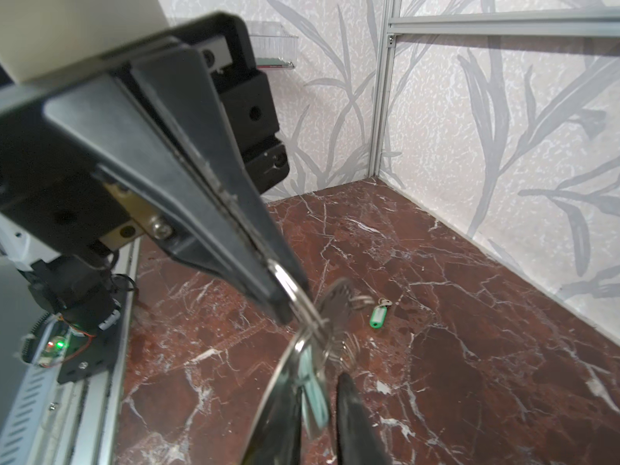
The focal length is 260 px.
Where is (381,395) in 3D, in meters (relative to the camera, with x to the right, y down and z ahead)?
(0.099, 0.209, 0.356)

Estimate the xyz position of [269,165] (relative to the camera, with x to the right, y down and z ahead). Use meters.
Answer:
(-0.020, -0.031, 0.132)

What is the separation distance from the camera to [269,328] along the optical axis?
444mm

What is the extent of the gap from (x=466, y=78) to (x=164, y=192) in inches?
27.45

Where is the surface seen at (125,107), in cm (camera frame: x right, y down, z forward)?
(-5.0, -3.1, 7.2)

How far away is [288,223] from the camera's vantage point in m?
0.685

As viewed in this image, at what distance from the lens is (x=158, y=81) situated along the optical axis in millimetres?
77

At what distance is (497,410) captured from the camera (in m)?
0.336

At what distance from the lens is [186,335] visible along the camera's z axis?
0.439 meters

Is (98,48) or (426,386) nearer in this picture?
(98,48)

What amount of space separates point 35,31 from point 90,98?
0.116 feet

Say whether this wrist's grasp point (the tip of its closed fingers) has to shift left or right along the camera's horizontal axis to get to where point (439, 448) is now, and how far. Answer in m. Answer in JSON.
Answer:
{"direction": "right", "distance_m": 0.154}

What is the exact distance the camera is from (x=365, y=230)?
0.650m

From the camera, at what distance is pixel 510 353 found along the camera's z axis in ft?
1.289

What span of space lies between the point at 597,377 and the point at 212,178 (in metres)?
0.564

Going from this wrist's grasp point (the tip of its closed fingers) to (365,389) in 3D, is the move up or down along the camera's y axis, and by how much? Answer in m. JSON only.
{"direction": "down", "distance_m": 0.154}

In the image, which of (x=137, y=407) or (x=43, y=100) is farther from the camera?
(x=137, y=407)

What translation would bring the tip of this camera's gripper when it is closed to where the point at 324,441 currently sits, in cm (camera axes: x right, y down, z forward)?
(1.7, 18.8, 22.5)

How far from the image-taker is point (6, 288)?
532 millimetres

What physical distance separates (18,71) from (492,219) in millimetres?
710

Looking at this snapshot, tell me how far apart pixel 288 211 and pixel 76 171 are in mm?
648

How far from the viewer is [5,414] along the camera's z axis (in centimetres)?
35.3

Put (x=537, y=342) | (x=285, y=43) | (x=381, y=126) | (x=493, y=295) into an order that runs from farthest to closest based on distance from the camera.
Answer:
1. (x=381, y=126)
2. (x=285, y=43)
3. (x=493, y=295)
4. (x=537, y=342)

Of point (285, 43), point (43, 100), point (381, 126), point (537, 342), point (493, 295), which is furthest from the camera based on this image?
point (381, 126)

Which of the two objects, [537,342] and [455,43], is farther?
[455,43]

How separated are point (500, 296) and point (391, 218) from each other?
0.290m

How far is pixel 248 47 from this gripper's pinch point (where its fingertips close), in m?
0.127
